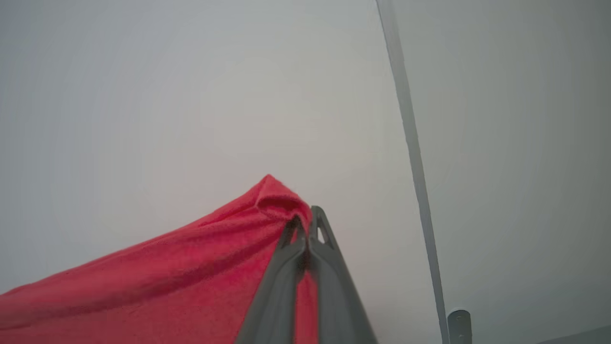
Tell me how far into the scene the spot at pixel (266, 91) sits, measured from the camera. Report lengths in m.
0.371 metres.
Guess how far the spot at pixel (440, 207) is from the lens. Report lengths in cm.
39.9 centimetres.
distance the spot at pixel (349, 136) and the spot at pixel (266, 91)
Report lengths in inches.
5.9 inches.
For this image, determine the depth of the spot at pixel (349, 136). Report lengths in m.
0.379 metres.
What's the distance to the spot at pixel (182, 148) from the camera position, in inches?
15.1 inches.
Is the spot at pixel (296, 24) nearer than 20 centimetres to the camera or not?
No.
